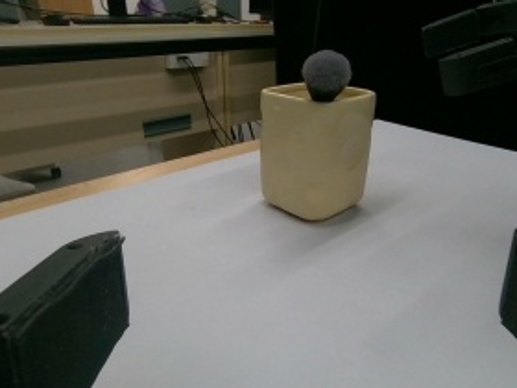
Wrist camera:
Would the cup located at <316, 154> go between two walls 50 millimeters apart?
No.
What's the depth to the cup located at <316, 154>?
0.333 meters.
